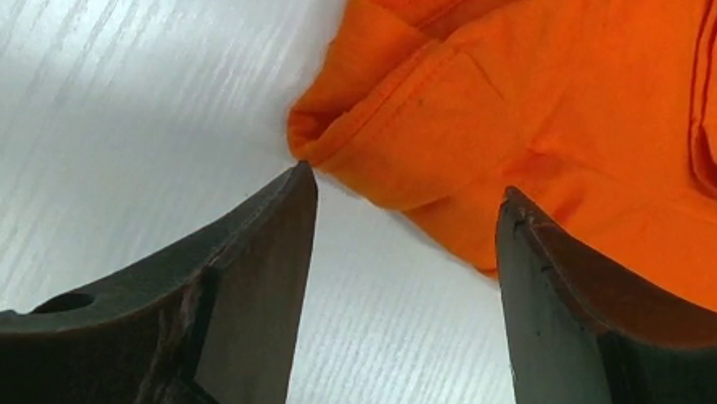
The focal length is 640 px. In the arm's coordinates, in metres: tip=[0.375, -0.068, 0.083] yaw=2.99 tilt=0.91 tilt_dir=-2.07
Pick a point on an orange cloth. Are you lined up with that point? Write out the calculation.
Orange cloth: pixel (693, 62)
Spot straight below the gripper: (333, 178)
Gap right in the image ≈ 0.151 m
Gap up in the image ≈ 0.039 m
Image right, in the arm's axes = (cos(yaw), sin(yaw)) = (cos(2.99), sin(2.99)) = (-0.989, 0.151)
Image up, in the arm's axes = (-sin(yaw), cos(yaw)) = (-0.151, -0.989)
Move = gap right * image right + gap up * image up = 0.151 * (-0.989, 0.151) + 0.039 * (-0.151, -0.989) = (-0.155, -0.016) m
New position = tip + move = (0.375, -0.068) + (-0.155, -0.016) = (0.220, -0.084) m
Distance to move = sqrt((-0.155)^2 + (-0.016)^2) = 0.156 m
Lined up (within 0.02 m)? 0.156 >= 0.02, so no
